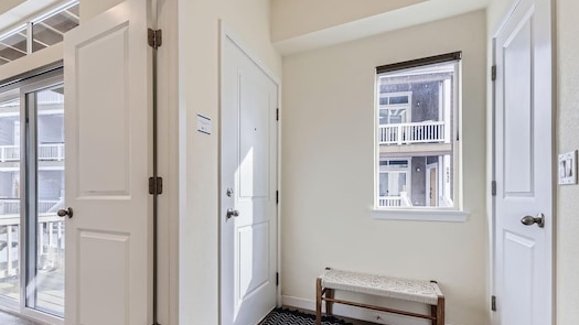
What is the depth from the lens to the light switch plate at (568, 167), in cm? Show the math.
Opposite edges: (567, 152), (567, 185)
Real size parallel to the image plane ~ 12.7 cm
Size in the image = 185 - 152 = 33 px
Focal length ~ 290 px
Distance = focal length * real size / size in the image = 290 * 12.7 / 33 = 111.6 cm
